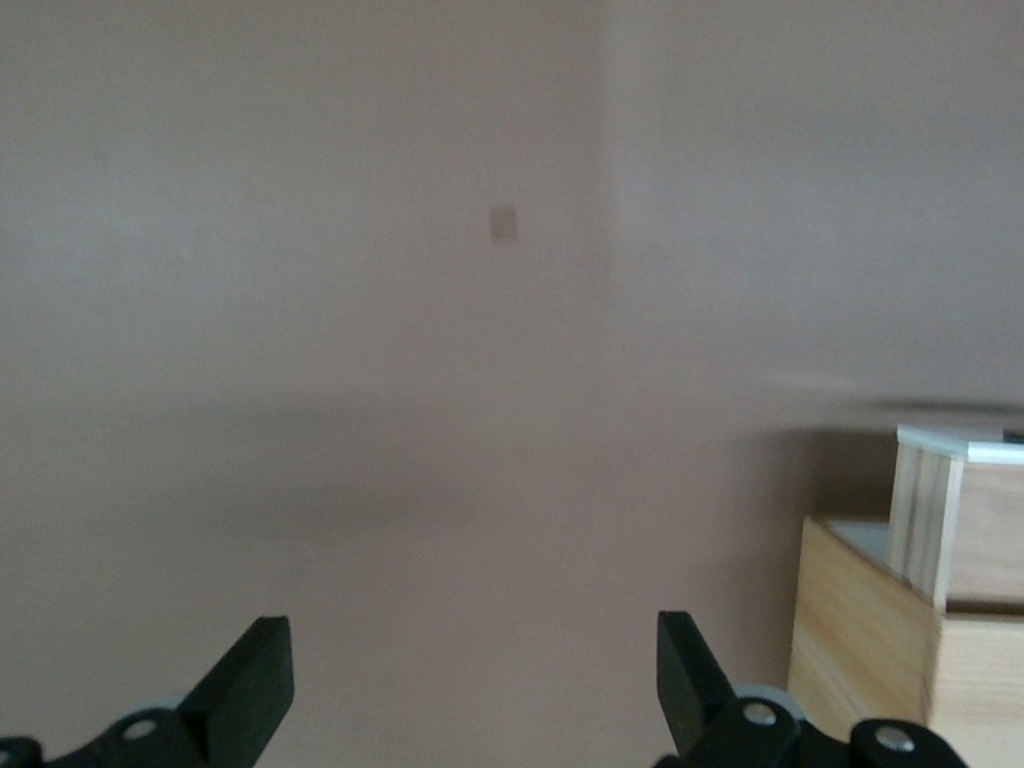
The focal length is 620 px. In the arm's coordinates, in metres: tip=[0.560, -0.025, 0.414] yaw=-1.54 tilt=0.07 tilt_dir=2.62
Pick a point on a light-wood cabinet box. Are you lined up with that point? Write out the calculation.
Light-wood cabinet box: pixel (944, 492)
Going straight down, the gripper lands at: (523, 389)
Gap right in the picture ≈ 0.284 m
Gap up in the picture ≈ -0.048 m
Picture right, in the arm's axes = (cos(yaw), sin(yaw)) = (cos(-1.54), sin(-1.54)) = (0.031, -1.000)
Picture up, in the arm's axes = (-sin(yaw), cos(yaw)) = (1.000, 0.031)
Move = gap right × picture right + gap up × picture up = 0.284 × (0.031, -1.000) + (-0.048) × (1.000, 0.031) = (-0.039, -0.285) m
Target = tip + move = (0.560, -0.025) + (-0.039, -0.285) = (0.521, -0.310) m
Distance to move = √((-0.039)² + (-0.285)²) = 0.288 m
Lined up (within 0.02 m)? 0.288 ≥ 0.02, so no
